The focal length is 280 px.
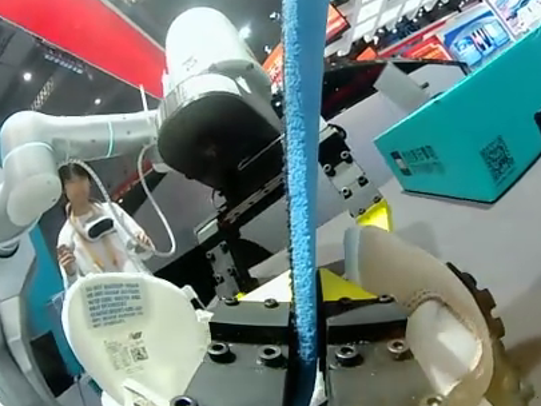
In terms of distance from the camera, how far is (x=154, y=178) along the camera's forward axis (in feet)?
9.48

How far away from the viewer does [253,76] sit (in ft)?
0.78

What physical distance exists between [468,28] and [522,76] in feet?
24.41

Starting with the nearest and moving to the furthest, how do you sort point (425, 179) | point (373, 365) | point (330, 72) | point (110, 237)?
point (373, 365) → point (425, 179) → point (110, 237) → point (330, 72)

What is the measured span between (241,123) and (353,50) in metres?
7.34

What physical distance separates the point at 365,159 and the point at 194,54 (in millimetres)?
2419

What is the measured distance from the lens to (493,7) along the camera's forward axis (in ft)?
12.82

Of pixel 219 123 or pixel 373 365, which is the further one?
pixel 219 123

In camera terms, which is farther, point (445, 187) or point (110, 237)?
point (110, 237)

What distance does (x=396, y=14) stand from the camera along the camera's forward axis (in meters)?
5.57

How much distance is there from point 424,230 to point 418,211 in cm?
8.8

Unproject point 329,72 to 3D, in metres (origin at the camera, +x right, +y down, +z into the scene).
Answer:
(0.532, -1.216, 2.413)

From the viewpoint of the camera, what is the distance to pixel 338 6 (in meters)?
5.74

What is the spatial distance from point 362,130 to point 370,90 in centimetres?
43.6

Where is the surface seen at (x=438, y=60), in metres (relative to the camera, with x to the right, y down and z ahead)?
(1.694, -1.432, 2.250)

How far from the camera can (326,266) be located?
0.49m

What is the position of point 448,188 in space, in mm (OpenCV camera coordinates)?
(258, -15, 356)

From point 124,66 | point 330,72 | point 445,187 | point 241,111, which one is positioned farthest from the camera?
point 124,66

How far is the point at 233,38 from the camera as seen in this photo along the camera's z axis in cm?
25.9

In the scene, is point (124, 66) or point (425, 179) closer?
point (425, 179)

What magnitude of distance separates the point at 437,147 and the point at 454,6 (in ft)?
26.93

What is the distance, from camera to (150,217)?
280.1 centimetres

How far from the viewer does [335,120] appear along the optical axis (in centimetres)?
245.4
